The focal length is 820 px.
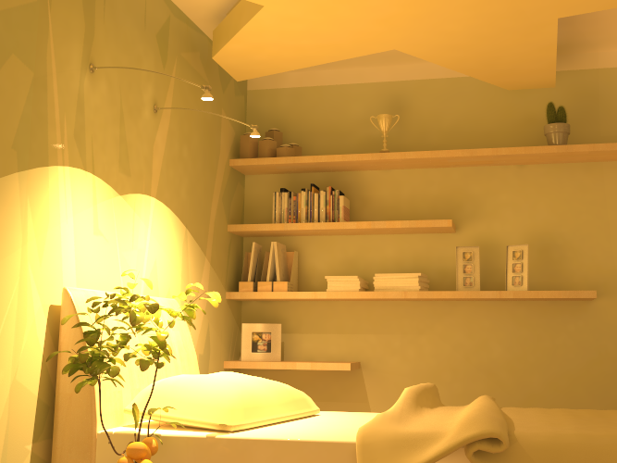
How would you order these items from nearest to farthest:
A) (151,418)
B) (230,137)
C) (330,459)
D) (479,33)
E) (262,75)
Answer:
(330,459)
(151,418)
(479,33)
(262,75)
(230,137)

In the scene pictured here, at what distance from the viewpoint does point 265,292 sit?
4.81m

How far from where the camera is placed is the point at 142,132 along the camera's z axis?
380 centimetres

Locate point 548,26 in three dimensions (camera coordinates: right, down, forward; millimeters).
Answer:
(1118, -955, 3770)

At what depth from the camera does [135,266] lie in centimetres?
372

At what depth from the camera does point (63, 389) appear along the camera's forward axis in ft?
9.80

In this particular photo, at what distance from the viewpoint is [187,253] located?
4.30m

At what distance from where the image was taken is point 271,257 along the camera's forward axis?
4.86 m

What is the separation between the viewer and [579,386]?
4.61 metres

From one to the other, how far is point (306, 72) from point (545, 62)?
1.60 meters

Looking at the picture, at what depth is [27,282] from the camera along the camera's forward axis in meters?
2.89

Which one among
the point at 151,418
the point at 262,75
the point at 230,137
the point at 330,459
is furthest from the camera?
the point at 230,137

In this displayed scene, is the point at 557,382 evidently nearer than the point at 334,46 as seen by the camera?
No

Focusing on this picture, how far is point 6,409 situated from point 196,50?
2352 mm

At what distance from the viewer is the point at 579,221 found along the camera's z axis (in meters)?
4.72

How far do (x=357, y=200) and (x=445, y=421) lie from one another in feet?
7.44

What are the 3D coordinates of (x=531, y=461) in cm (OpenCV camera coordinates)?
(68, 70, 251)

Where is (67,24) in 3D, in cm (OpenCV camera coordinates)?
(-93, -80, 317)

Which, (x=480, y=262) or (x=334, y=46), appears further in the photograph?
(x=480, y=262)

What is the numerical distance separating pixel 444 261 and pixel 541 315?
2.07 feet

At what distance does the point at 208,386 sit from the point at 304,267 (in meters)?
2.03

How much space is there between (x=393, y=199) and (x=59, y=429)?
262 cm
